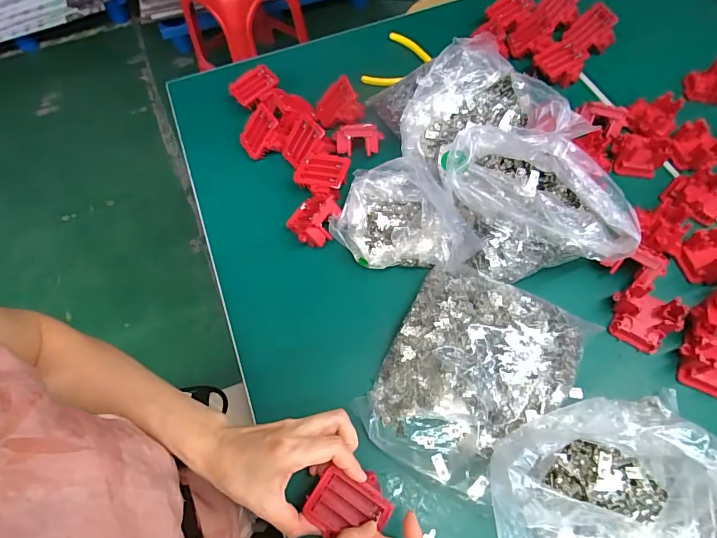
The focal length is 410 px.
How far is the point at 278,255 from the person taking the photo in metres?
0.51

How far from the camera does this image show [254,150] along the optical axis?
56.9 centimetres

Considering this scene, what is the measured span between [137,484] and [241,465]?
0.08 meters

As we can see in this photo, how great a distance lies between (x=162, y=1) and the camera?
1600 mm

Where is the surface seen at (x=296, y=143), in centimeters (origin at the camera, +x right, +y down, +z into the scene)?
(-8.5, -17.2, 56.1)

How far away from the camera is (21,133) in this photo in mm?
1755

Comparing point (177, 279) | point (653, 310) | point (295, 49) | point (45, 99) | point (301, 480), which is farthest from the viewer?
point (45, 99)

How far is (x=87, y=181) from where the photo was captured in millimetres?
1575

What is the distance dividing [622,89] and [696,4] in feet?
0.83

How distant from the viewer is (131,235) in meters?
1.41

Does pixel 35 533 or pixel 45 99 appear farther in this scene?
pixel 45 99

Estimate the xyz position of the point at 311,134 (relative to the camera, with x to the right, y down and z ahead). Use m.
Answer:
(-0.063, -0.181, 0.550)

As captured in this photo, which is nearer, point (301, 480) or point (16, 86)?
point (301, 480)

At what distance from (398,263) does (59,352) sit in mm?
348

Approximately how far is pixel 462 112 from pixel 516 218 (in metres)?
0.20

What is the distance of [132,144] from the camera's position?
1.63 m

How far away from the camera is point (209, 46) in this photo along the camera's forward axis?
5.604 feet

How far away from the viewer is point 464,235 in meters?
0.45

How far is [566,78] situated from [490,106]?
160 millimetres

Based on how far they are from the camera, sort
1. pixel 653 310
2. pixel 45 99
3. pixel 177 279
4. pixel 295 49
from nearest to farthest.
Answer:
1. pixel 653 310
2. pixel 295 49
3. pixel 177 279
4. pixel 45 99

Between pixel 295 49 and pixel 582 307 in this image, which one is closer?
pixel 582 307

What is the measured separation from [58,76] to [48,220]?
0.80 meters

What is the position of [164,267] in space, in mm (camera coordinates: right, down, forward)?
(-642, -4, 1350)
